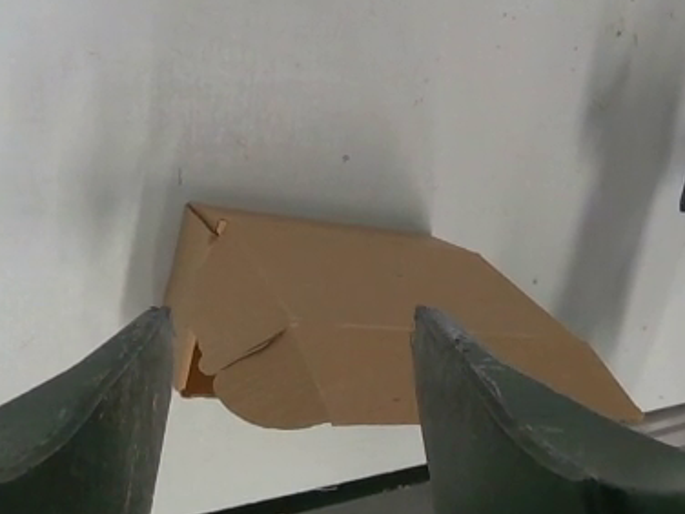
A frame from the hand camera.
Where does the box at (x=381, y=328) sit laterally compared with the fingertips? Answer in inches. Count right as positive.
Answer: 1.4
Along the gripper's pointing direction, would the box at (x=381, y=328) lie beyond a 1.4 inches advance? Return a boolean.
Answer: True
